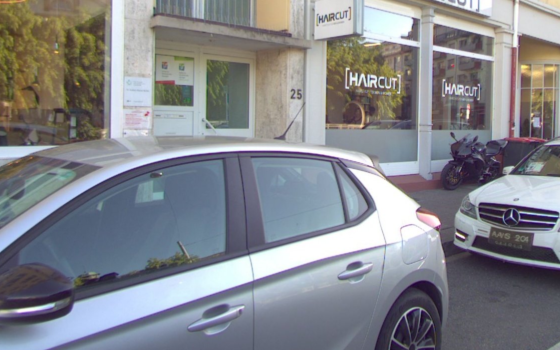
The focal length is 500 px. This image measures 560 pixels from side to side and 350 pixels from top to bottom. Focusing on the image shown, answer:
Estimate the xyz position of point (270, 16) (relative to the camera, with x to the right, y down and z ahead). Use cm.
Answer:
(-16, -246, 785)

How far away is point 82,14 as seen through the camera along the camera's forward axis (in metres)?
7.59

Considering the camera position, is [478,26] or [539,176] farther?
[478,26]

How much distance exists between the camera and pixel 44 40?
948cm

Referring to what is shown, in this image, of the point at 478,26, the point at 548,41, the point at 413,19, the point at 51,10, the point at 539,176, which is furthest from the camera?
the point at 548,41

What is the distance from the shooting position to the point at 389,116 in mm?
15993

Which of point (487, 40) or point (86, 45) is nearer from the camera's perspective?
point (86, 45)

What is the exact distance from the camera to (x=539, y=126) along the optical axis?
16680 millimetres

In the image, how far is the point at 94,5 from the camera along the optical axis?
7.15 metres

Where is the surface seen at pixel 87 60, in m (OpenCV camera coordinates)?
(-2.85, -1.64, 7.44)

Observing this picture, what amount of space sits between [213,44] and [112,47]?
2.10 meters

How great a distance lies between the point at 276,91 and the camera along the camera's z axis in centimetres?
786

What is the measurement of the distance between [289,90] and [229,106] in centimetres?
174

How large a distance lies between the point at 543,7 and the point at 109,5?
11.2 m

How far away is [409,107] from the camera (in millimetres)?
9912

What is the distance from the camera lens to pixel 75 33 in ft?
25.9

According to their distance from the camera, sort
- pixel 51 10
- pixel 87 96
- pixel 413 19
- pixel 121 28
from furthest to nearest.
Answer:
pixel 413 19, pixel 51 10, pixel 87 96, pixel 121 28

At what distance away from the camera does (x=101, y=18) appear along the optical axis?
6832 millimetres

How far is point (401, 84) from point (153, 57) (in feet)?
16.9

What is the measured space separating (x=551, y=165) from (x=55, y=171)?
6910 millimetres

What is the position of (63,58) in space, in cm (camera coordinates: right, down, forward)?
(-362, -190, 844)

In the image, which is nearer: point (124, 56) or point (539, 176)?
point (539, 176)

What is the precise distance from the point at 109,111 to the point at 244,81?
2983 mm
